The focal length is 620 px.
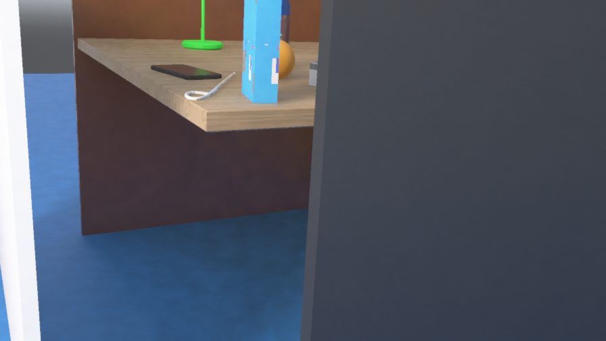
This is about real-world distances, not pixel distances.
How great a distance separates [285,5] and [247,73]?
14.26 inches

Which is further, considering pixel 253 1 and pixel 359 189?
pixel 253 1

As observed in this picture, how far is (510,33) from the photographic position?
2.017ft

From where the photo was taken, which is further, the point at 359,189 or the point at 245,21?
the point at 245,21

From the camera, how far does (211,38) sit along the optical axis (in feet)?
6.393

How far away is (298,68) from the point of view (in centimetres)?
136.6

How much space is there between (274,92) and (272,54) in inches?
2.19

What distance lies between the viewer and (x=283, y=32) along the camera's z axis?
1277 millimetres

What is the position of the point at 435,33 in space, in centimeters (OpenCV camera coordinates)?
(12.1, -12.5, 57.2)

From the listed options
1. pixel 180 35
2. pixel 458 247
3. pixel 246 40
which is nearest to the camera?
pixel 458 247

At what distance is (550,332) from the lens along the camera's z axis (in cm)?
78.0

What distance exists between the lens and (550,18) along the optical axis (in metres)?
0.634

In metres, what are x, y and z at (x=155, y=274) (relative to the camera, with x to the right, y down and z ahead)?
(-0.403, 0.283, 1.702)

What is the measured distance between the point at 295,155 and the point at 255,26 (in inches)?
52.12

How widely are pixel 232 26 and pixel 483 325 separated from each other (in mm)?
1469

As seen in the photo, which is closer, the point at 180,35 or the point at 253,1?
the point at 253,1

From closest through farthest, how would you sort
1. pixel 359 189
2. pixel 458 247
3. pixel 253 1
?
pixel 359 189, pixel 458 247, pixel 253 1

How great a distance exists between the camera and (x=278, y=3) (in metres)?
0.888

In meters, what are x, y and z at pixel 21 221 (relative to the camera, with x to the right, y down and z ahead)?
(-0.343, 0.062, 0.760)

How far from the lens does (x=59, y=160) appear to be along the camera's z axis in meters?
2.704

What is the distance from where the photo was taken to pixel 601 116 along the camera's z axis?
713 mm

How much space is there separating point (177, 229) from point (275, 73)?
121.6 cm

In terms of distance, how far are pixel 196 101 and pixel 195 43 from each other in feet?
2.514
